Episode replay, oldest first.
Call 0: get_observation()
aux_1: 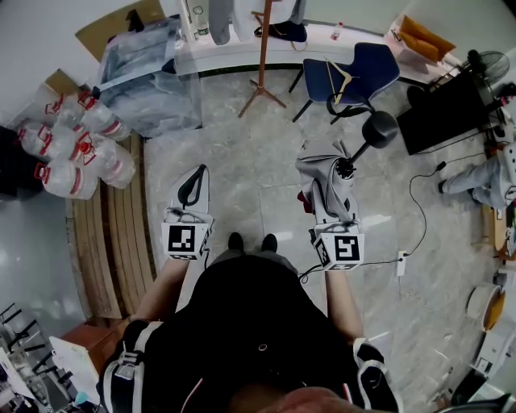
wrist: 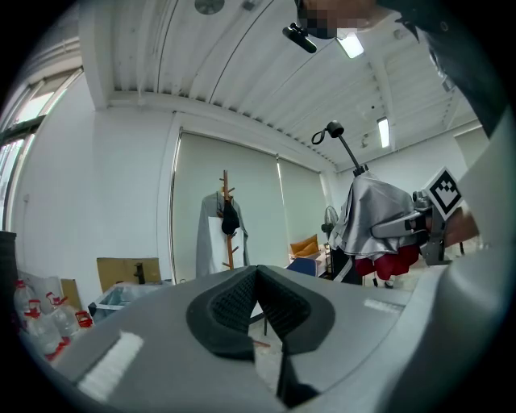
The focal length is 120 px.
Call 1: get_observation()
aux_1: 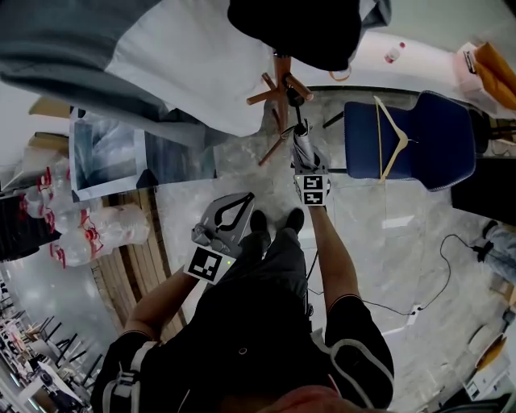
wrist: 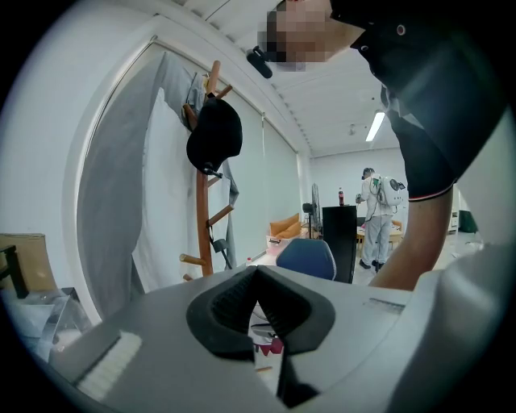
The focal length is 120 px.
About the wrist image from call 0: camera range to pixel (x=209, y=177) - 1.45 metres.
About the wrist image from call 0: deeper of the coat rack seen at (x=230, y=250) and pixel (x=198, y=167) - Pixel (x=198, y=167).
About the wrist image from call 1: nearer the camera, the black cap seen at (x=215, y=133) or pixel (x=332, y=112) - The black cap seen at (x=215, y=133).
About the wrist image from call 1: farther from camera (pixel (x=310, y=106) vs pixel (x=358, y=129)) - Pixel (x=358, y=129).
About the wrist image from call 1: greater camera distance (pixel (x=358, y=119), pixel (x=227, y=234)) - Pixel (x=358, y=119).
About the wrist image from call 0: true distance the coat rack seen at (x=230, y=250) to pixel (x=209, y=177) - 0.99 metres.
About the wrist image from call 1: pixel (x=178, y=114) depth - 0.24 metres.
